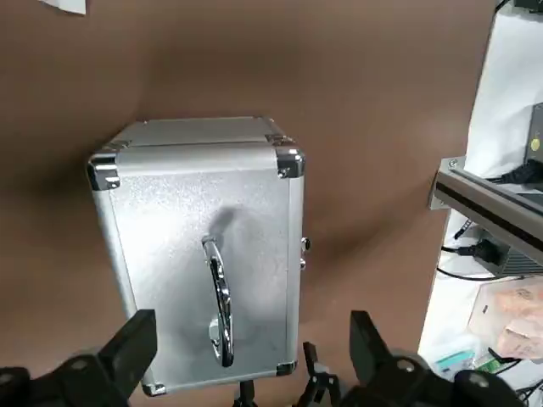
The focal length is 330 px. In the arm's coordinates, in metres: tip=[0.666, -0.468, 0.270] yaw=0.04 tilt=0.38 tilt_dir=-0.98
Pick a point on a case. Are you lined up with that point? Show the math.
Case: pixel (198, 197)
Spot straight below the gripper: (235, 213)
Offset right in the image ~ -0.025 m
Offset up in the image ~ 0.015 m
Image right, in the arm's axes = (cos(yaw), sin(yaw)) = (cos(0.04), sin(0.04)) = (0.999, 0.040)
Image up, in the arm's axes = (-sin(yaw), cos(yaw)) = (-0.040, 0.999)
Move = offset right * image right + offset up * image up = -0.025 * (0.999, 0.040) + 0.015 * (-0.040, 0.999) = (-0.026, 0.014) m
Goal = tip + move = (0.666, -0.468) + (-0.026, 0.014) = (0.640, -0.454) m
Distance to move = sqrt((-0.026)**2 + 0.014**2) = 0.030 m
Lined up (within 0.02 m)? 0.030 >= 0.02, so no
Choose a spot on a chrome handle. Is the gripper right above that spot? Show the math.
Chrome handle: pixel (221, 337)
Spot straight below the gripper: (235, 213)
Offset right in the image ~ -0.018 m
Offset up in the image ~ -0.079 m
Image right, in the arm's axes = (cos(yaw), sin(yaw)) = (cos(0.04), sin(0.04)) = (0.999, 0.040)
Image up, in the arm's axes = (-sin(yaw), cos(yaw)) = (-0.040, 0.999)
Move = offset right * image right + offset up * image up = -0.018 * (0.999, 0.040) + (-0.079) * (-0.040, 0.999) = (-0.015, -0.080) m
Goal = tip + move = (0.666, -0.468) + (-0.015, -0.080) = (0.651, -0.548) m
Distance to move = sqrt((-0.015)**2 + (-0.080)**2) = 0.081 m
Lined up (within 0.02 m)? 0.081 >= 0.02, so no
